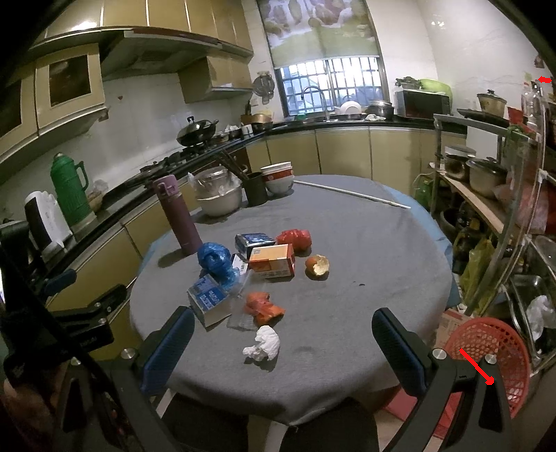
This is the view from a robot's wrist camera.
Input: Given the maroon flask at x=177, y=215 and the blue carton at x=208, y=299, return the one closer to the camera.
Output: the blue carton
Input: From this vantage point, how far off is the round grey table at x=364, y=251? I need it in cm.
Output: approximately 42.8 cm
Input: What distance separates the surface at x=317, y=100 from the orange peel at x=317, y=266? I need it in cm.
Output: approximately 221.2 cm
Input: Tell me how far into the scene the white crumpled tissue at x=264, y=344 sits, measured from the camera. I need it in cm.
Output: approximately 27.0 cm
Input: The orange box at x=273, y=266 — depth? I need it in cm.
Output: approximately 40.2 cm
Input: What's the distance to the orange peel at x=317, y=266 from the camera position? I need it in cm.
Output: approximately 38.9 cm
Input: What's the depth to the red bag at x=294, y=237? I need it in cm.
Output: approximately 45.0 cm
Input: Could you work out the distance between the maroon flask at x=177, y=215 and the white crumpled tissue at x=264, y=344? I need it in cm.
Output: approximately 39.2 cm
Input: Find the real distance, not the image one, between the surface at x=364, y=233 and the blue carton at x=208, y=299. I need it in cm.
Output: approximately 37.2 cm
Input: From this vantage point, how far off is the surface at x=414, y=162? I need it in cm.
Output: approximately 133.1 cm
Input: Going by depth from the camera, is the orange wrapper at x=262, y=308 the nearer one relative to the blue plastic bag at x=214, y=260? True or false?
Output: true
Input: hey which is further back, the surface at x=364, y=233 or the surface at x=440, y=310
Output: the surface at x=364, y=233
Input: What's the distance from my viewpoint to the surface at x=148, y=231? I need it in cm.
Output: approximately 71.7 cm
